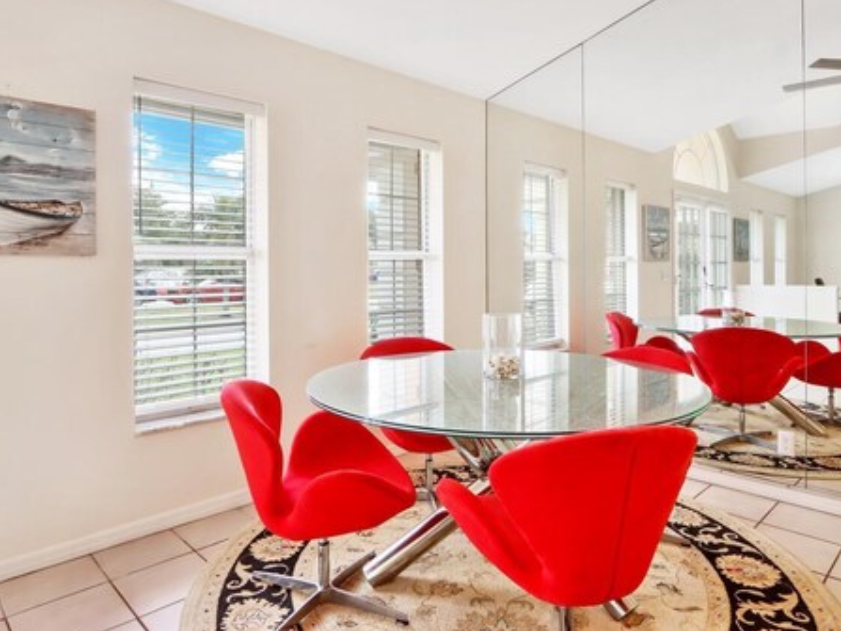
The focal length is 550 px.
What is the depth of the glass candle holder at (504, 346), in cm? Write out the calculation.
Edges: (502, 312), (502, 380)
Real span: about 27.8 cm
Apparent span = 380 - 312 = 68 px
Depth = focal length * real span / apparent span = 550 * 27.8 / 68 = 224.9 cm
